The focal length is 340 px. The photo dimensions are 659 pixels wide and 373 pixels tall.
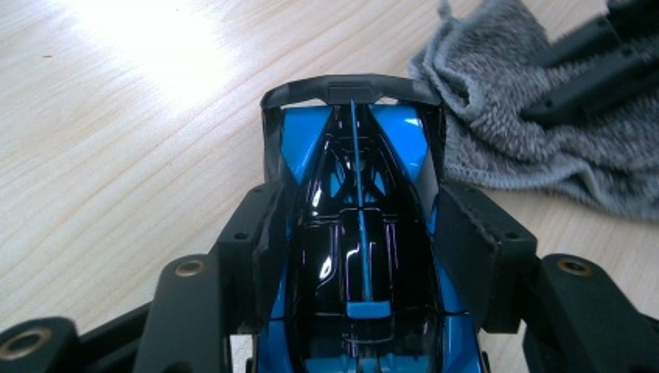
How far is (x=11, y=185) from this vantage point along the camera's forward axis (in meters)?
0.147

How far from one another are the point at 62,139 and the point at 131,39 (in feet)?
0.247

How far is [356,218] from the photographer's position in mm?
94

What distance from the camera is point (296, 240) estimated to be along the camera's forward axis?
0.093 meters

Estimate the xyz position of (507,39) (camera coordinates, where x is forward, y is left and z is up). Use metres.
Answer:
(0.146, -0.078, 0.064)

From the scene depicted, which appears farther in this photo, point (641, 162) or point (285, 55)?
point (285, 55)

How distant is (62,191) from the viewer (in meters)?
0.146

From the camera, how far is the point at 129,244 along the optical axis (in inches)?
5.27

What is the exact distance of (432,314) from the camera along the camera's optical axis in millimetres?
85

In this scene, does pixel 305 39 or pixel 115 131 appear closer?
pixel 115 131

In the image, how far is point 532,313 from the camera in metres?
0.064

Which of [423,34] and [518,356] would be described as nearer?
[518,356]

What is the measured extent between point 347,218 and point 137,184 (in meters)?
0.105

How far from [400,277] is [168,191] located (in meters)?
0.108

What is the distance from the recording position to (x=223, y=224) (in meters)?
0.139

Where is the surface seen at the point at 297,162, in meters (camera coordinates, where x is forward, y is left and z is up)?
(0.106, 0.010, 0.008)

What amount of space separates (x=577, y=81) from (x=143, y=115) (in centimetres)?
19.1
